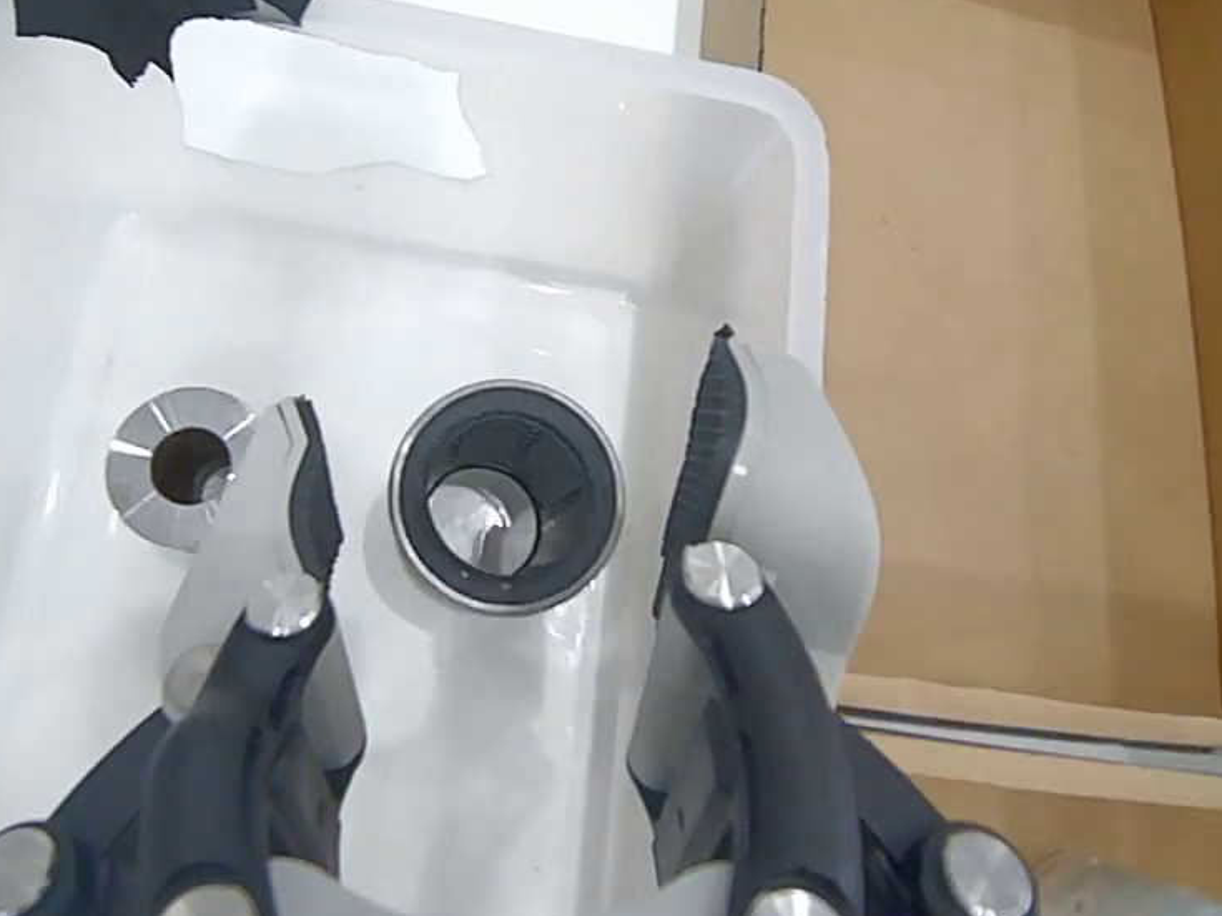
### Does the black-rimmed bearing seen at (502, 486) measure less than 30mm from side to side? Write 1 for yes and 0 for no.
0

